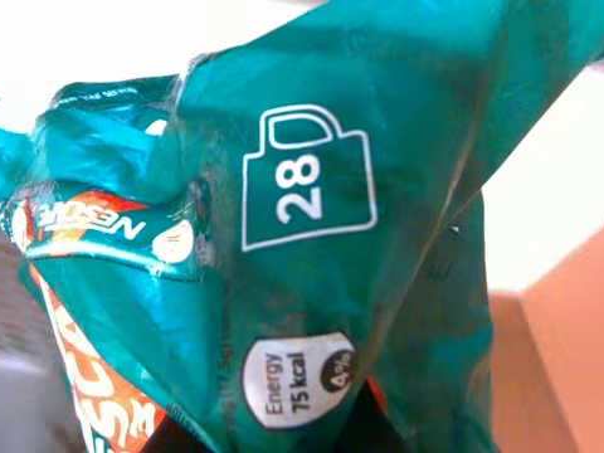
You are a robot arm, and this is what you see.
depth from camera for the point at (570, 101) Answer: Approx. 448 millimeters.
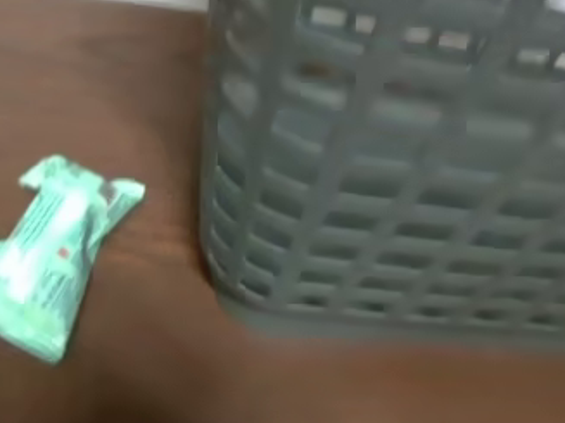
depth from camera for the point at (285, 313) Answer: Approx. 312 millimeters.
